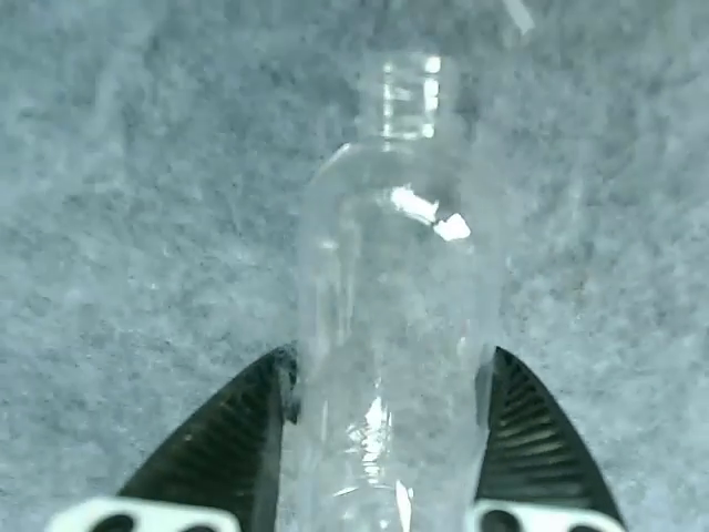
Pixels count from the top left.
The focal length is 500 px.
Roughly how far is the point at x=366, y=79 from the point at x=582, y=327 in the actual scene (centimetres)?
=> 9.8cm
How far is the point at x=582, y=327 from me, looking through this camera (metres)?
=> 0.154m
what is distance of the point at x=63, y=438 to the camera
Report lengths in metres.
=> 0.163m
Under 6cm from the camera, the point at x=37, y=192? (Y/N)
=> N
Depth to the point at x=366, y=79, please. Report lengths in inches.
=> 5.2in
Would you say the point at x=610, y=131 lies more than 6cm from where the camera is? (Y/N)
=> Y
